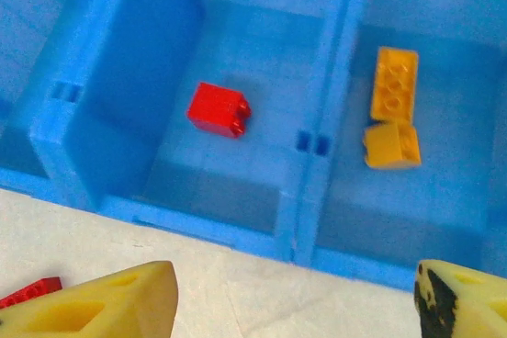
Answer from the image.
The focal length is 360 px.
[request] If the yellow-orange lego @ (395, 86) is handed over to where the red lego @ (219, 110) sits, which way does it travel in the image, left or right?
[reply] left
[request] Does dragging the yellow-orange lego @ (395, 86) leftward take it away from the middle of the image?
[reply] no
